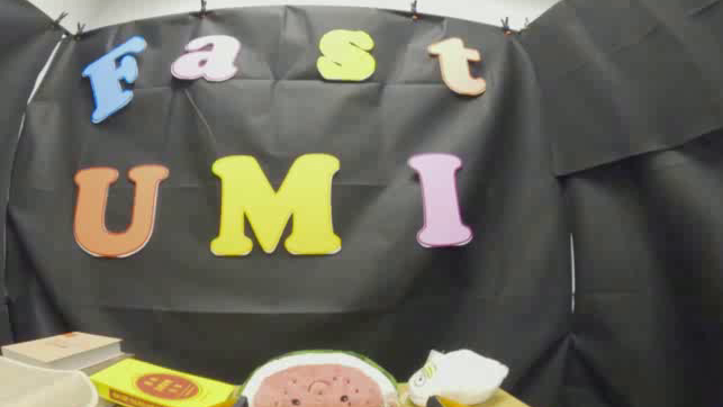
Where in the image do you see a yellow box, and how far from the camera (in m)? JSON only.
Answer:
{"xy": [160, 388], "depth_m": 0.514}

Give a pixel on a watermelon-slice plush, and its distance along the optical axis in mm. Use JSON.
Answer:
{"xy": [319, 385], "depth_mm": 566}

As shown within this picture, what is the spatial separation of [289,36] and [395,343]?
115.8cm

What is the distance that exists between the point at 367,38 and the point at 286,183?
2.158 feet

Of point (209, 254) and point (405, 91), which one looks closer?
point (209, 254)

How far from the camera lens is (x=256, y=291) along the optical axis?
2.942 feet

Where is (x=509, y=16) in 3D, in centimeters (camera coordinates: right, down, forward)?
(63.3, -94.1, 125.7)

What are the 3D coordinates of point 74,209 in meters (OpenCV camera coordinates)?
(-0.903, -0.007, 0.879)

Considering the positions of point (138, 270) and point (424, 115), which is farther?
point (424, 115)

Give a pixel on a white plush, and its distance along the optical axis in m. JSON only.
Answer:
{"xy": [458, 377], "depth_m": 0.575}

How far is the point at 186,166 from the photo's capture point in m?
0.97

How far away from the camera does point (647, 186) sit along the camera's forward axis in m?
0.73

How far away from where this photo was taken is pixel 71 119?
934 millimetres

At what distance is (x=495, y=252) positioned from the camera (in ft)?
3.26

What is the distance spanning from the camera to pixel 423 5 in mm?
1222

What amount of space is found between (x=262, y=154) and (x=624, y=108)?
1047mm

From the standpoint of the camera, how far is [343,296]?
0.92m

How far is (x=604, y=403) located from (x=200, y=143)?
1.47 meters

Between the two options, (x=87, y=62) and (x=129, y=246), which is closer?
(x=129, y=246)

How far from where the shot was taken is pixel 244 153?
987 mm
